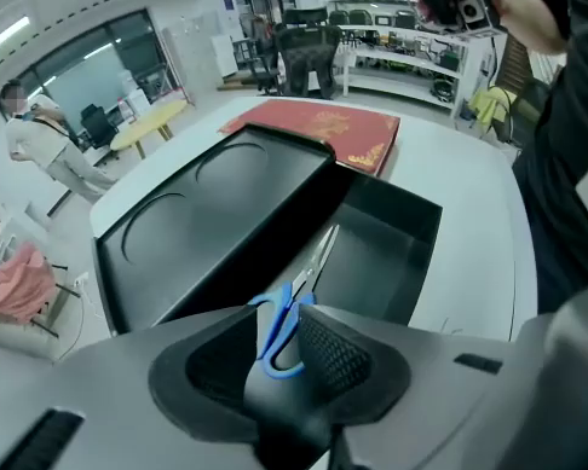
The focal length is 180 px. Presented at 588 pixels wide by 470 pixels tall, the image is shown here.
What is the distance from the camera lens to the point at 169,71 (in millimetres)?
2647

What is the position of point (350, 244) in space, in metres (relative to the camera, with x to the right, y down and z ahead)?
(0.063, 0.011, 0.203)

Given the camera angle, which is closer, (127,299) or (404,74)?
(127,299)

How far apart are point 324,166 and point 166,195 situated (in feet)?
0.581

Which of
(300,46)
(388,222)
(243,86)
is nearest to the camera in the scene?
(388,222)

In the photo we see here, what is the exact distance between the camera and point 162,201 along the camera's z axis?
17.0cm

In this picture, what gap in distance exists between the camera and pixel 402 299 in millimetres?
154

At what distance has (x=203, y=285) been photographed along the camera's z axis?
4.90 inches

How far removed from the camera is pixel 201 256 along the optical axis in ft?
0.437

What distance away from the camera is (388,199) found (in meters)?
0.177

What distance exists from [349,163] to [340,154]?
0.072 feet

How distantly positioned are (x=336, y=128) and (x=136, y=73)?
5005 millimetres

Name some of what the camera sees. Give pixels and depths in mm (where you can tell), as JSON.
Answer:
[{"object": "lid", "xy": [201, 213], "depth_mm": 155}, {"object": "steel blades", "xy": [321, 257], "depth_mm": 200}, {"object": "handle", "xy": [286, 330]}]

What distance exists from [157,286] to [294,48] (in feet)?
5.730

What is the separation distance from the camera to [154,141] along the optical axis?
2.360 metres

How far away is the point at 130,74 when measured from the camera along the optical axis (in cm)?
185.5

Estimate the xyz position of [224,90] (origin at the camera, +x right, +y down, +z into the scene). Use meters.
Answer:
(-1.592, -3.418, 3.323)

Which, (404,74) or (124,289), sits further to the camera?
(404,74)
